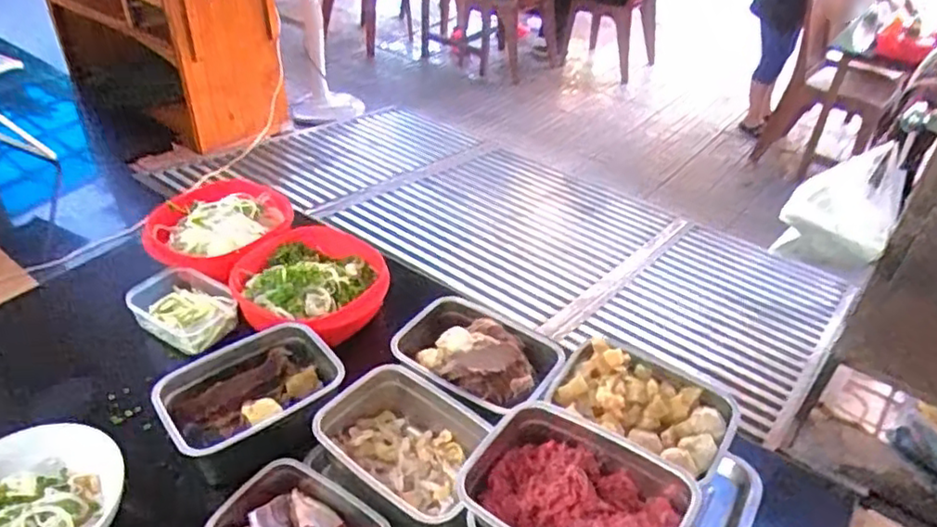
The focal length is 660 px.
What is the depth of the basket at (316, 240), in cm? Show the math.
Opposite edges: (228, 285), (390, 285)
True size ≈ 25.5 cm
Apparent size = 390 - 228 = 162 px
Depth = focal length * true size / apparent size = 660 * 25.5 / 162 = 103.9 cm
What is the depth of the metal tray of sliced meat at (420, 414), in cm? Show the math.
Opposite edges: (312, 419), (465, 524)
True size ≈ 22.8 cm
Apparent size = sqrt((465 - 312)^2 + (524 - 419)^2) = 186 px
Depth = focal length * true size / apparent size = 660 * 22.8 / 186 = 80.9 cm
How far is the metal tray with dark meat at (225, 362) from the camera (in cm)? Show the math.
Opposite edges: (164, 429), (332, 350)
True size ≈ 24.1 cm
Apparent size = sqrt((332 - 164)^2 + (429 - 350)^2) = 186 px
Depth = focal length * true size / apparent size = 660 * 24.1 / 186 = 85.5 cm
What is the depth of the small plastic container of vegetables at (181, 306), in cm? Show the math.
Opposite edges: (148, 333), (222, 284)
True size ≈ 13.5 cm
Apparent size = sqrt((222 - 148)^2 + (333 - 284)^2) = 89 px
Depth = focal length * true size / apparent size = 660 * 13.5 / 89 = 100.1 cm
